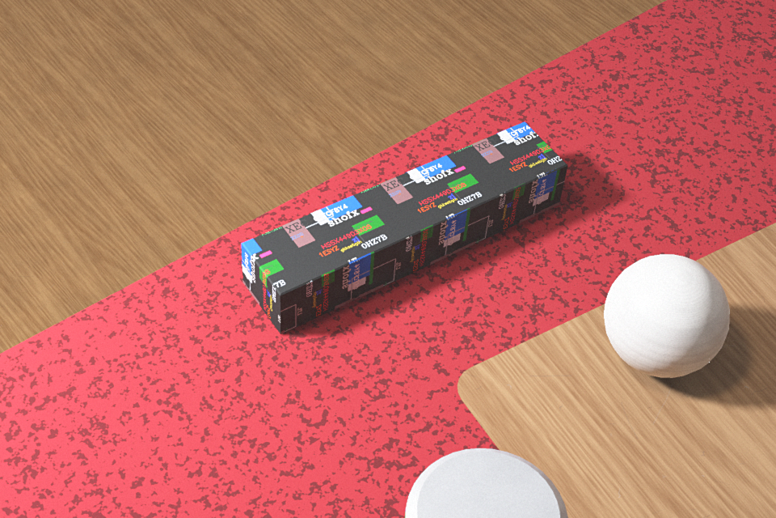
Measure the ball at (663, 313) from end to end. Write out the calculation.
Actual size ≈ 6.5 cm
Endpoints: (608, 292), (724, 338)
Size in pixels = √((724 − 608)² + (338 − 292)²) = 125 px
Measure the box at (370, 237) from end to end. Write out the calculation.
Actual size ≈ 20.0 cm
Endpoints: (251, 293), (553, 152)
Size in pixels = √((553 − 251)² + (293 − 152)²) = 333 px
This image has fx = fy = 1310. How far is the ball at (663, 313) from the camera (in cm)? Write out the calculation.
Depth = focal length × actual size / size in pixels = 1310 × 6.5 / 125 = 68.1 cm
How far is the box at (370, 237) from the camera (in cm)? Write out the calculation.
Depth = focal length × actual size / size in pixels = 1310 × 20.0 / 333 = 78.7 cm
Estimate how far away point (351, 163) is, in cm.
211.5
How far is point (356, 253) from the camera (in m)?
0.724
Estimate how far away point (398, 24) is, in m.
2.346
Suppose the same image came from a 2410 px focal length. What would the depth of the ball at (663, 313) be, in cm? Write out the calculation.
Depth = focal length × actual size / size in pixels = 2410 × 6.5 / 125 = 125.3 cm
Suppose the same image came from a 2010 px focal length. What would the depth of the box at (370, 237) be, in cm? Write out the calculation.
Depth = focal length × actual size / size in pixels = 2010 × 20.0 / 333 = 120.7 cm
